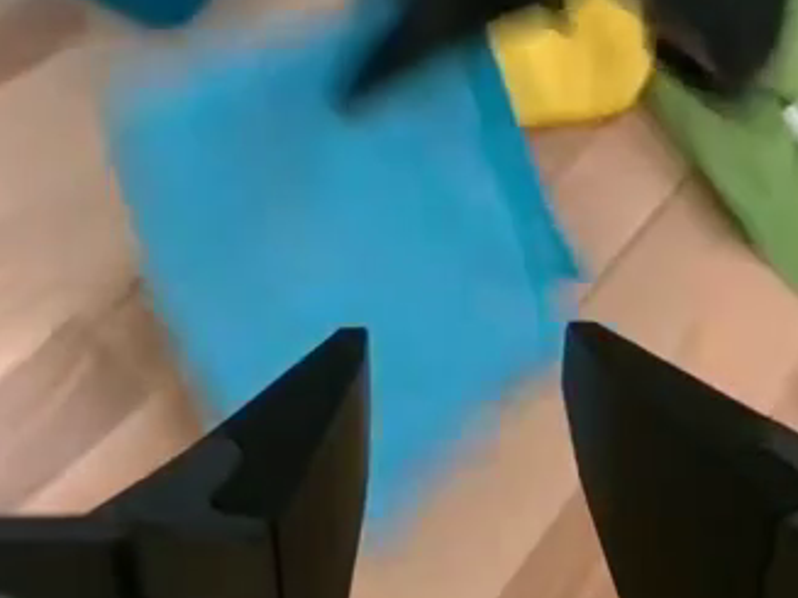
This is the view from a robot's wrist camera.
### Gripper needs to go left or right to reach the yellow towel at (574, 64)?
That's right.

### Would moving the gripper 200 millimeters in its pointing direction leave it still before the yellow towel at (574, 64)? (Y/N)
Y

